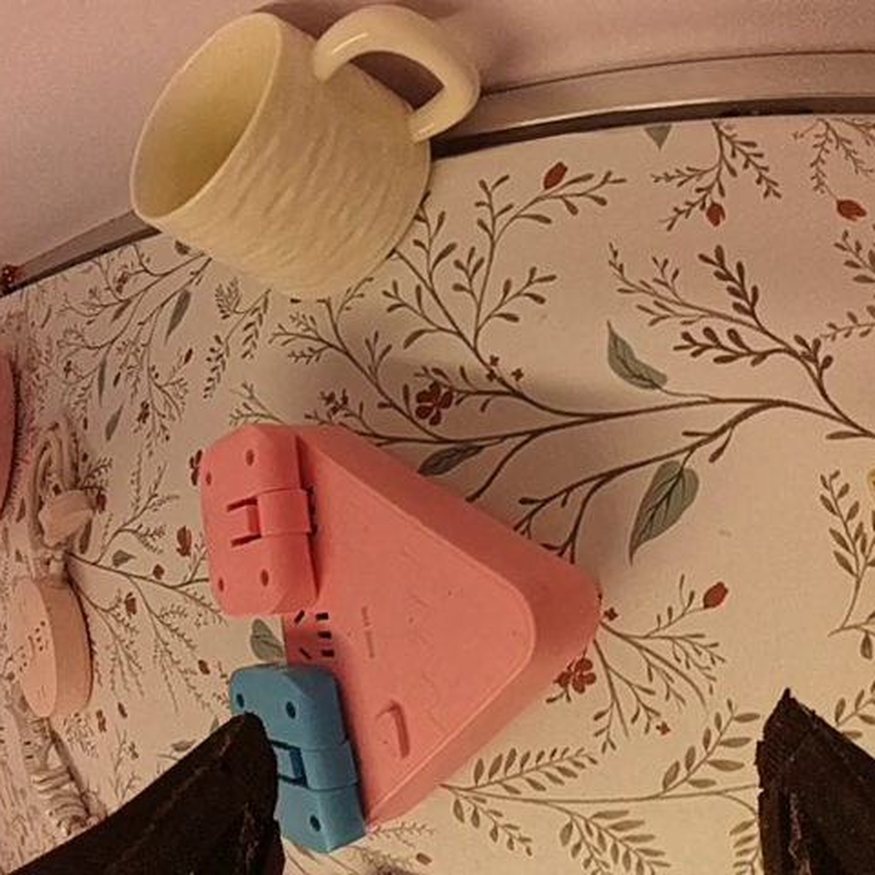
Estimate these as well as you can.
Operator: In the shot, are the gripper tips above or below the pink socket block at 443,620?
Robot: Below.
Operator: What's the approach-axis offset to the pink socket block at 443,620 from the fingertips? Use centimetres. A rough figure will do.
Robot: 6
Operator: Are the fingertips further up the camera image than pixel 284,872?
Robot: Yes.
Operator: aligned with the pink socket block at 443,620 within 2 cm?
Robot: No.
